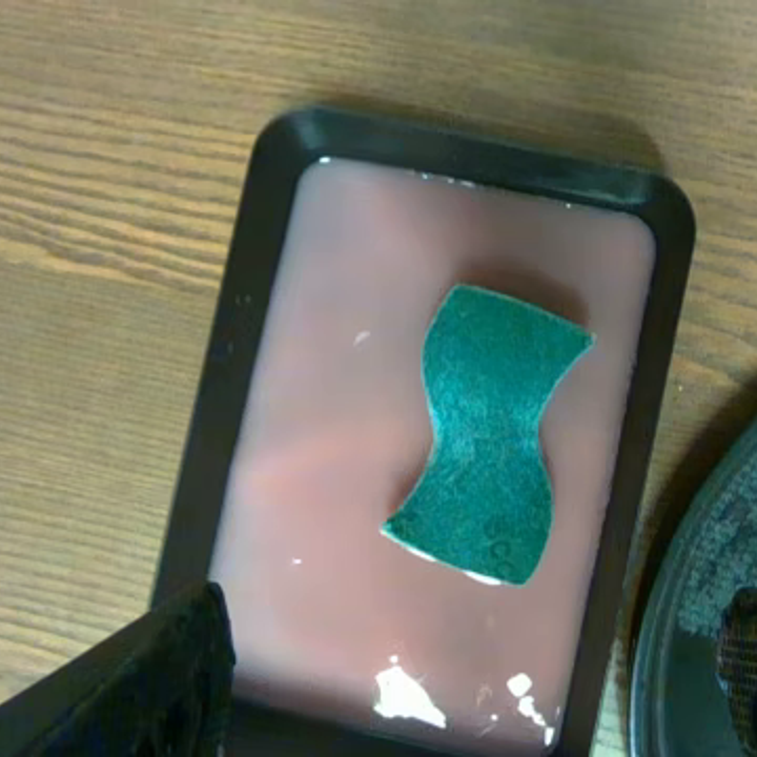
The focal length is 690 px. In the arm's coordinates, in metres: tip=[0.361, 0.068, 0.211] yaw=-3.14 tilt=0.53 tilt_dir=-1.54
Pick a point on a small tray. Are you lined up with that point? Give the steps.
Small tray: pixel (472, 713)
Spot straight below the gripper: (481, 496)
Offset right in the image ~ -0.004 m
Offset up in the image ~ -0.101 m
Image right, in the arm's axes = (cos(yaw), sin(yaw)) = (cos(-3.14), sin(-3.14)) = (-1.000, -0.002)
Image up, in the arm's axes = (-sin(yaw), cos(yaw)) = (0.002, -1.000)
Move = offset right * image right + offset up * image up = -0.004 * (-1.000, -0.002) + (-0.101) * (0.002, -1.000) = (0.004, 0.101) m
Target = tip + move = (0.361, 0.068) + (0.004, 0.101) = (0.365, 0.169) m
Distance to move = sqrt(0.004**2 + 0.101**2) = 0.101 m
Lined up (within 0.02 m)? 0.101 >= 0.02, so no
